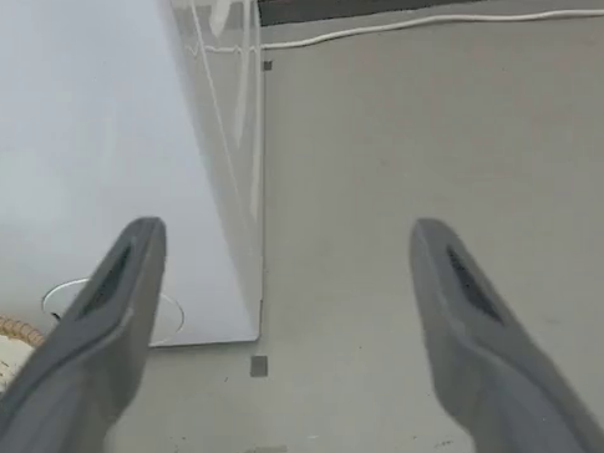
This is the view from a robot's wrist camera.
is the surface at (313, 168) nearer to camera compared to the washing machine at (40, 70)
A) No
B) Yes
A)
camera-to-surface at (531, 108) minus camera-to-surface at (117, 271)?
A) 29.8 cm
B) 14.0 cm
C) 63.6 cm
C)
What distance separates the surface at (425, 80) from the camera?
A) 78.3 cm
B) 167.3 cm
C) 114.5 cm
D) 244.5 cm
A)
What's the camera-distance offset of the surface at (257, 258) beyond the surface at (3, 235)?
A) 26.8 cm
B) 14.8 cm
C) 48.8 cm
B)
Tell me the distance from the viewpoint to the surface at (486, 36).
A) 156.2 cm
B) 82.5 cm
B)
